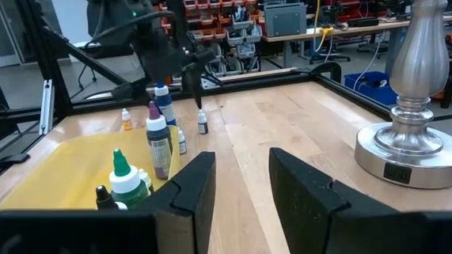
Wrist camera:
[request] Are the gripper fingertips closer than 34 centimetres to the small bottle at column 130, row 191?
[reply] yes
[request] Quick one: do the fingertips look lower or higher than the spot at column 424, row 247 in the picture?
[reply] higher
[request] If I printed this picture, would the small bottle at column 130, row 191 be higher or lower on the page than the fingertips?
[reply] lower
